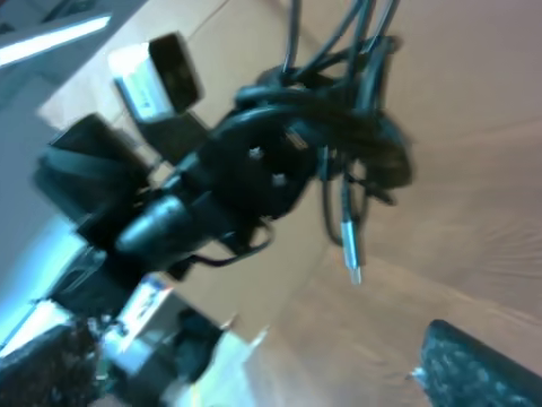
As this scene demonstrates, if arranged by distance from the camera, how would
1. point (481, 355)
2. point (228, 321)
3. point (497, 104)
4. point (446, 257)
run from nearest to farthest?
1. point (481, 355)
2. point (446, 257)
3. point (497, 104)
4. point (228, 321)

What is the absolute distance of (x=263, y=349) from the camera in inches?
37.75

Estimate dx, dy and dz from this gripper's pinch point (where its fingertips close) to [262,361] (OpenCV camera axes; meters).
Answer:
(-0.020, 0.364, 0.834)

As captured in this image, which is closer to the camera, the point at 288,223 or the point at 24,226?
the point at 288,223

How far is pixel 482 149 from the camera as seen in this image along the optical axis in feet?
2.512

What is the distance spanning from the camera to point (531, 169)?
2.034 feet

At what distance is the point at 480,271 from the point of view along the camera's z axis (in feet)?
1.865

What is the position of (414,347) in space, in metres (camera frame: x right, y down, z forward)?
(0.223, 0.224, 0.573)

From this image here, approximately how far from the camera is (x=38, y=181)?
25.3 cm

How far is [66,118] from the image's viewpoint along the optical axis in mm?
888

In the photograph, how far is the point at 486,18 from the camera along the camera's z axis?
587mm

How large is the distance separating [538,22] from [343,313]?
0.604 metres

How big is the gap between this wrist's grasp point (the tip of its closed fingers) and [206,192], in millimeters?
119

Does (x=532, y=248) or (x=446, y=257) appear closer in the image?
(x=532, y=248)

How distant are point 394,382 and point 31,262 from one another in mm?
3428

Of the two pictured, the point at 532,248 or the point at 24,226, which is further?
the point at 24,226

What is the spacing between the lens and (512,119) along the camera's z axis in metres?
0.726

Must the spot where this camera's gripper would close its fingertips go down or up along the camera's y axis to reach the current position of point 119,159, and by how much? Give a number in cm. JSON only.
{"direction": "up", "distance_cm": 6.4}

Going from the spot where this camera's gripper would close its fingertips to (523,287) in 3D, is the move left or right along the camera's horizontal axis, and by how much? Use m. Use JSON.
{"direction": "right", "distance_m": 0.338}

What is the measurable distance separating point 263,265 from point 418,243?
438mm

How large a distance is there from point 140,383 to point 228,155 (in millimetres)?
3541

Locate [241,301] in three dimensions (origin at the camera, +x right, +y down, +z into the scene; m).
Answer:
(-0.083, 0.268, 1.009)

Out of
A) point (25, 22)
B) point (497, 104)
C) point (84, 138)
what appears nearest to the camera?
point (84, 138)

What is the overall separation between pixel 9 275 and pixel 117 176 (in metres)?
3.608

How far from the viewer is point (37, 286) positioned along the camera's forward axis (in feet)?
10.289

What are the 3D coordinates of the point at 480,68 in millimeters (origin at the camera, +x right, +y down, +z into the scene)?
(386, -249, 677)

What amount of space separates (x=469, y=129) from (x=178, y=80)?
0.813 metres
